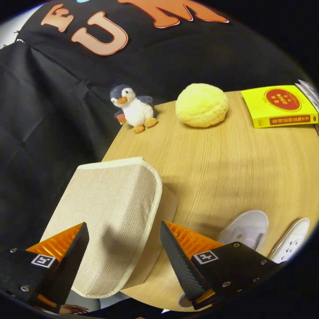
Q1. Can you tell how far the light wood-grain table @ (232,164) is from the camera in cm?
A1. 32.2 cm

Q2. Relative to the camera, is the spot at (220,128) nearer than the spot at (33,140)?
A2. yes

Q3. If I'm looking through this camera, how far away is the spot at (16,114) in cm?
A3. 48.3 cm

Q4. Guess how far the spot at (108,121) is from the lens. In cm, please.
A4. 94.8 cm

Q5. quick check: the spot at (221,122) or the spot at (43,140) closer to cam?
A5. the spot at (221,122)

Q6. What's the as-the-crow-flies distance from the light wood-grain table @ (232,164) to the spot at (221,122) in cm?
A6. 16.7 cm

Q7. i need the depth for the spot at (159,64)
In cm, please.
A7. 53.5 cm

